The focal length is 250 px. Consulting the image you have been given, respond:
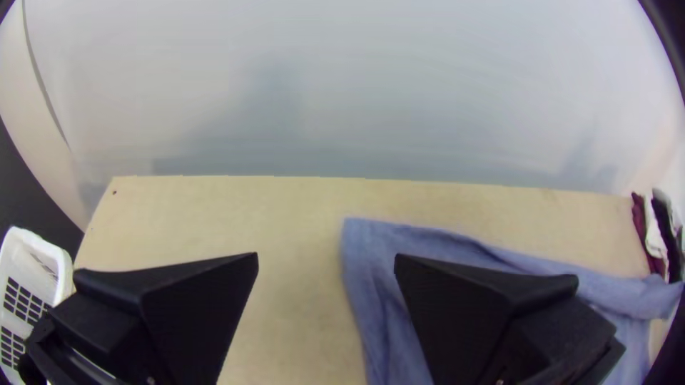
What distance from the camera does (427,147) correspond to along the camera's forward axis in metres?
0.36

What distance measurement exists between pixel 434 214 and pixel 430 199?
1.8 centimetres

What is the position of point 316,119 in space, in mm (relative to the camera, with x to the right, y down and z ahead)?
(-12, -108, 328)

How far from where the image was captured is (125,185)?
0.748 ft

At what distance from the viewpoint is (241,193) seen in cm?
22.2

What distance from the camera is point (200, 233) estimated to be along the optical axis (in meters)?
0.19

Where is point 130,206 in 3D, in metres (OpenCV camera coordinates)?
(-0.215, 0.010, 0.209)

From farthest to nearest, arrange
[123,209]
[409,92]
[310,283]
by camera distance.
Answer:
1. [409,92]
2. [123,209]
3. [310,283]

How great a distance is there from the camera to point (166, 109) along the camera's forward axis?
0.30 metres

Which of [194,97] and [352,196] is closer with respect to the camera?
[352,196]

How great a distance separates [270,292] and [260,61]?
257 millimetres

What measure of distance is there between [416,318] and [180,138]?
406 mm

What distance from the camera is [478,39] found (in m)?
0.22

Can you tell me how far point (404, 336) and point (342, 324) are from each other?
0.04m

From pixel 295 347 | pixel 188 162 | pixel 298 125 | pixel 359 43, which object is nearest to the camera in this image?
pixel 295 347

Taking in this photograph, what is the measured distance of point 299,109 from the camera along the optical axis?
31.6 cm

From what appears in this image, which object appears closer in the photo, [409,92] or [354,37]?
[354,37]

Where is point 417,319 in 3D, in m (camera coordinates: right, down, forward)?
(0.036, 0.047, 0.081)

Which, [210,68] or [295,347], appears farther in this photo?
[210,68]

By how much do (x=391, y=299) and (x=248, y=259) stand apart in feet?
0.37

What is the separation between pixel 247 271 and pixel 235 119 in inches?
11.26

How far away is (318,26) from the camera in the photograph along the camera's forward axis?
9.01 inches

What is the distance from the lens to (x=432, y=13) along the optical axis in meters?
0.20
